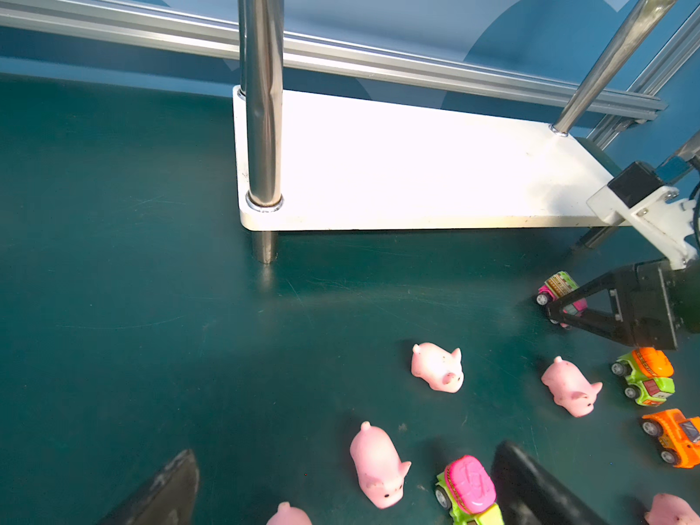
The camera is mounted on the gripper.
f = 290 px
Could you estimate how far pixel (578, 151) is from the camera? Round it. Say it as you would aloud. forty-five centimetres
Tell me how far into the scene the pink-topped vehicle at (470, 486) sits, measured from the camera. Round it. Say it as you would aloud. eighteen centimetres
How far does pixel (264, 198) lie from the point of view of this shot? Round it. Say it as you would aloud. twenty-three centimetres
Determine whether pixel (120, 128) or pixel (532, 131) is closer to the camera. pixel (120, 128)
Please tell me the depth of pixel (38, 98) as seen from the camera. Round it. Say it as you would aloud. thirty-five centimetres
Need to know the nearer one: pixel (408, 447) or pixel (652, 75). pixel (408, 447)
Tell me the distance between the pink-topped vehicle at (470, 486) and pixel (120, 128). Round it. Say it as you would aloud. forty-eight centimetres
